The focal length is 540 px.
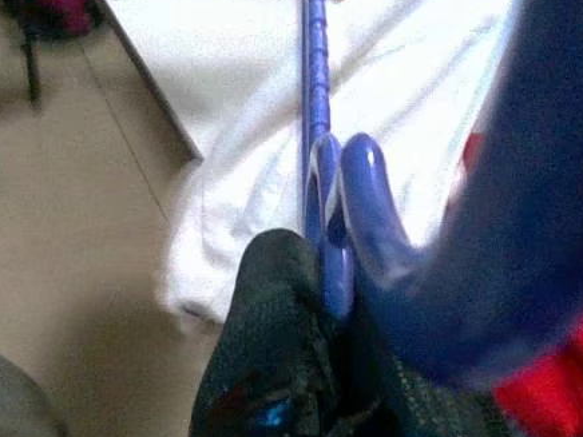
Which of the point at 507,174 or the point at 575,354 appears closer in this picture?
the point at 507,174

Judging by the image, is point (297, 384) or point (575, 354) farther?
point (575, 354)

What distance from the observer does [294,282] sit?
72mm

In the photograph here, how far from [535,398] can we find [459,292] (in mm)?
226

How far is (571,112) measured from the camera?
6.5 cm

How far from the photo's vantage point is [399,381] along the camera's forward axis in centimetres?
6.7

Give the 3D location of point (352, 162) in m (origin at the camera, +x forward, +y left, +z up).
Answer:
(0.079, -0.009, 0.008)

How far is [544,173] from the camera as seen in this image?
66 millimetres

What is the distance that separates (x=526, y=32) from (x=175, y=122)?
366 millimetres

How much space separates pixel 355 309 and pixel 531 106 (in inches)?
1.34

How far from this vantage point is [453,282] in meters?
0.069

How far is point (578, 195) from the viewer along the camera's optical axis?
2.56 inches

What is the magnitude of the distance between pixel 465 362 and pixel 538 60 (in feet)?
0.125

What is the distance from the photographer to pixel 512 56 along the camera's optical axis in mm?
67

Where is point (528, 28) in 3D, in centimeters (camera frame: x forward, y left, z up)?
(6.6, -2.9, 2.3)

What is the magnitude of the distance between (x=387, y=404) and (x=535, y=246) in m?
0.026

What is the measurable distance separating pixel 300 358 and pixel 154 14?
51.9 centimetres

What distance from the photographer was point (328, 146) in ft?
0.375

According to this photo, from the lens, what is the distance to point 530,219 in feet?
0.217

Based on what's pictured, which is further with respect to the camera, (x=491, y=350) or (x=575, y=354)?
(x=575, y=354)

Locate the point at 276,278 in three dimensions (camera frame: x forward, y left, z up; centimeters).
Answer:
(7.3, 0.2, -0.8)
